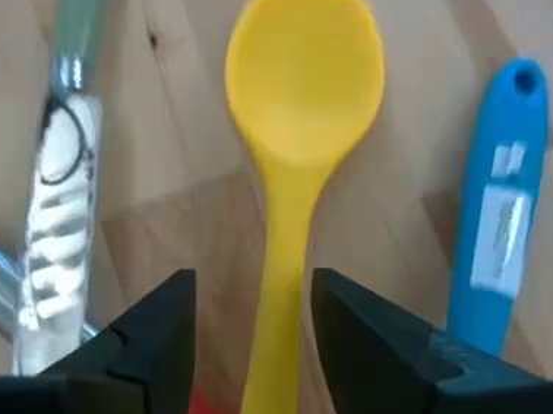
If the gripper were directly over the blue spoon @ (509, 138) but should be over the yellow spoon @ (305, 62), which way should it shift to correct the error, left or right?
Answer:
Left
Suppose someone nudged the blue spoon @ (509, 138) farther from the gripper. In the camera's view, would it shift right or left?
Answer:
Right
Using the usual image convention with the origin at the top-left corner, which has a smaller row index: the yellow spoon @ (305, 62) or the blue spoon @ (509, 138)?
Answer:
The yellow spoon
